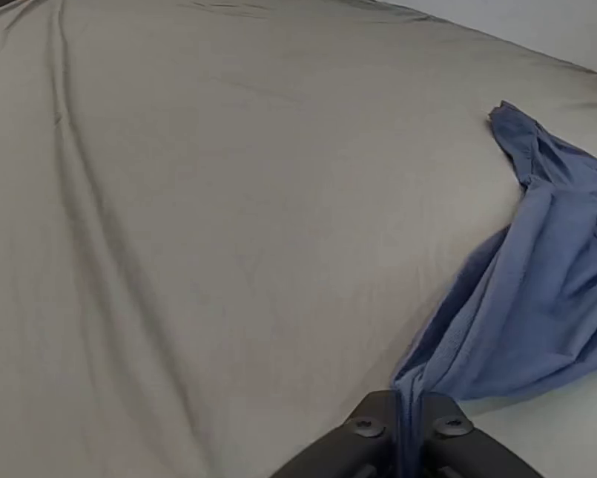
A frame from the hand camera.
Point [241, 303] is at a depth of twenty-seven centimetres.
Along the camera's viewing axis, point [303, 58] is sixty-four centimetres out.
The camera sees point [208, 165] at a depth of thirty-eight centimetres.
The depth of point [353, 22] minus the depth of point [400, 361] comes out to sixty-four centimetres.
